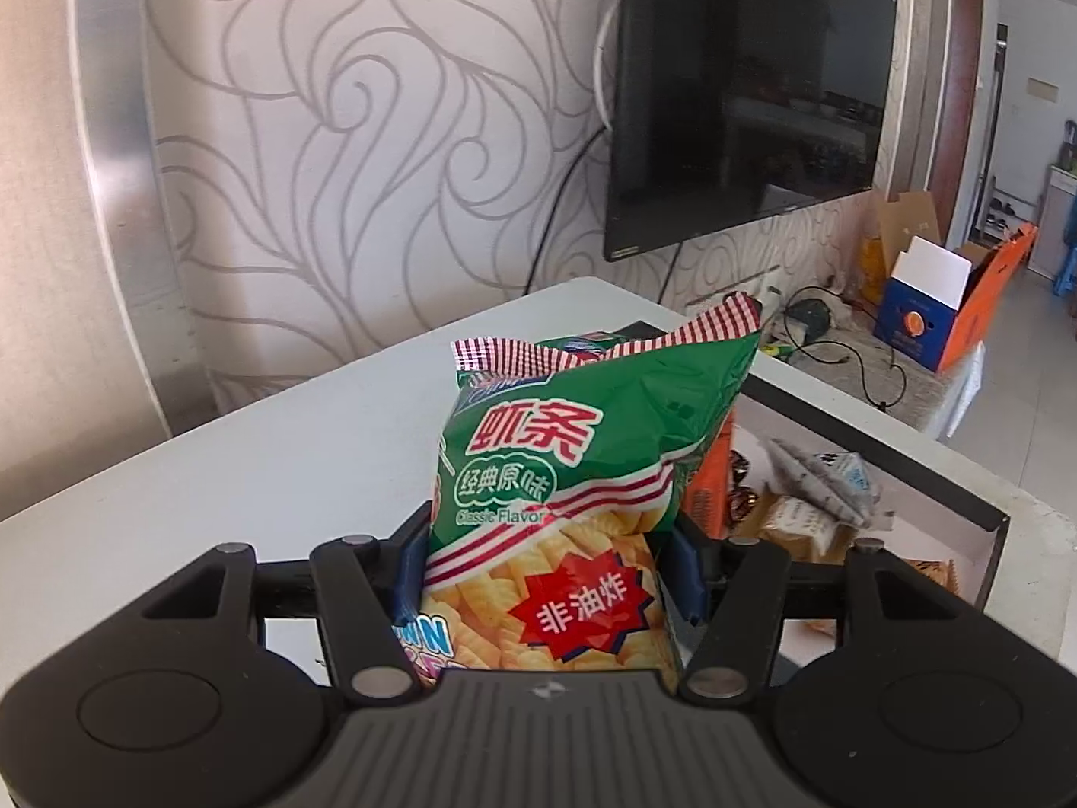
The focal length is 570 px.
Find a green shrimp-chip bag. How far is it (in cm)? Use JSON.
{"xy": [571, 447], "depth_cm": 11.7}
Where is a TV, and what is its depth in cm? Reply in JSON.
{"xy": [757, 27], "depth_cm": 63.9}
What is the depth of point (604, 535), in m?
0.112
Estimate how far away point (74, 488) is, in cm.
30.1
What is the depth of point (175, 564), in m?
0.264
